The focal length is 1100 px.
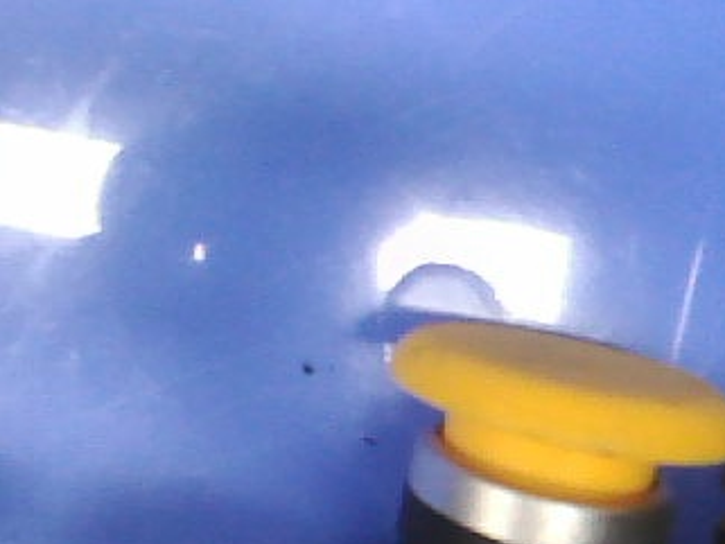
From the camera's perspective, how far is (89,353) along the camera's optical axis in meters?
0.139

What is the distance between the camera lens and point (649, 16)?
0.464ft

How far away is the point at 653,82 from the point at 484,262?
0.031m

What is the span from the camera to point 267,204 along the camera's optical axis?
0.140m

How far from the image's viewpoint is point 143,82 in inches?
5.45

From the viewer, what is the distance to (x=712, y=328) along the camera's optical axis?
143 mm

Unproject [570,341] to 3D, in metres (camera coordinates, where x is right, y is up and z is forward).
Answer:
(0.025, -0.009, 0.136)

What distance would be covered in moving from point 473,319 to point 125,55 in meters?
0.055

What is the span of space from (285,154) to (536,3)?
1.44 inches

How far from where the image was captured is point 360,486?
142 mm

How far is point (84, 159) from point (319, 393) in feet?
0.137

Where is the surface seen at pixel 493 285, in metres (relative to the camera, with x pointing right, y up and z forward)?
(0.017, -0.002, 0.142)

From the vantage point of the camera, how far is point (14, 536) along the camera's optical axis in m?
0.140

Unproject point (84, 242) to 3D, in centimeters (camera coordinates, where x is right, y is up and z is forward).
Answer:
(-3.5, 0.4, 13.9)

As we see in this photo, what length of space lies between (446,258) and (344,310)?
0.015 m

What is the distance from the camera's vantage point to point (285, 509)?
0.141 meters

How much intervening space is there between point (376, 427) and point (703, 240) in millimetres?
48

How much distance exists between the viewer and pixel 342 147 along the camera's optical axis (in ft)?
0.459
